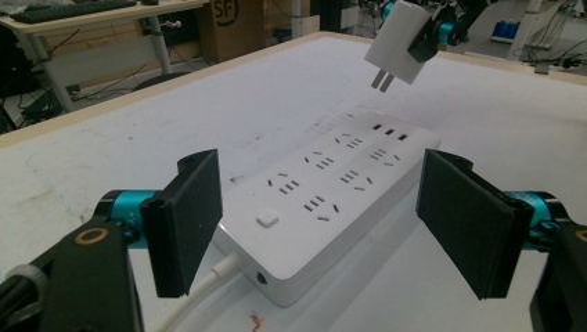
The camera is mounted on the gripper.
Length of the straight line joining the charger at <398, 42> and point <422, 299>? A rough figure will do.
18 centimetres

Length of the straight line joining point <360, 311> and point <524, 278>? A rough figure will do.
11 centimetres

Length of the straight line joining point <254, 54> and point <560, 316>? A rough figure will do.
68 centimetres

Length of the straight line joining point <276, 125> and point <428, 76>? A rough figure will do.
29 centimetres

How much distance separates the camera from the charger at <398, 42>? A rough figure will do.
23 centimetres

Is point <560, 316> or point <360, 311> the nearer one?
Point <560, 316>

How far away from the viewer does point <422, 299> sit? A rough figure will do.
19 centimetres

